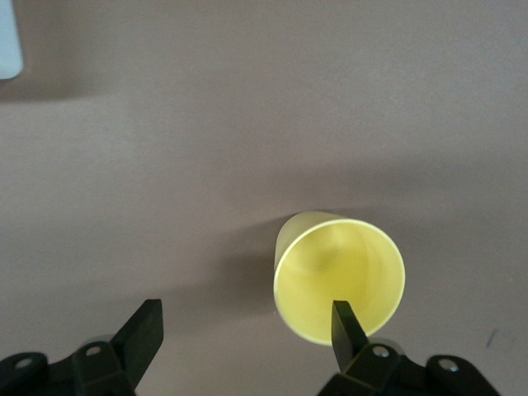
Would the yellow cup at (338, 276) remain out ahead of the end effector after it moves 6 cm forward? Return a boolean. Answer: True
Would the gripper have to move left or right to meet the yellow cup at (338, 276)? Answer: Right.
